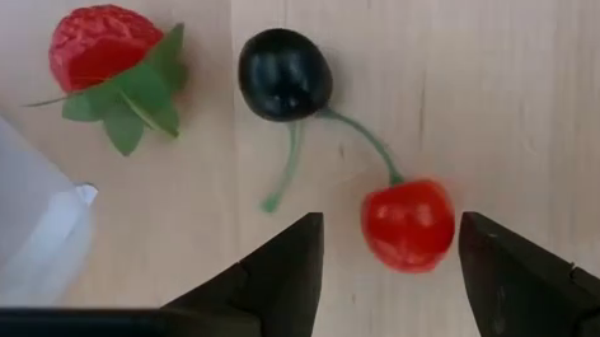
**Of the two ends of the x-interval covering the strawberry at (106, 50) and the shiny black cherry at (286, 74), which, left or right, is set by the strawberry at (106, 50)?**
Left.

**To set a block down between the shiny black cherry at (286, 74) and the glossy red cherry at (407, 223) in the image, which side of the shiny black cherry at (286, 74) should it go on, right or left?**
Right.

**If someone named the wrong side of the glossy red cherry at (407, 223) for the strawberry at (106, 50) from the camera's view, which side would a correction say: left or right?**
Left.

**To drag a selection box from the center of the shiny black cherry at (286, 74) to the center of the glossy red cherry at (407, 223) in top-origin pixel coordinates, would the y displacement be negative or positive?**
Positive.

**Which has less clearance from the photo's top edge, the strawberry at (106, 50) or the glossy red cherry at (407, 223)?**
The strawberry.

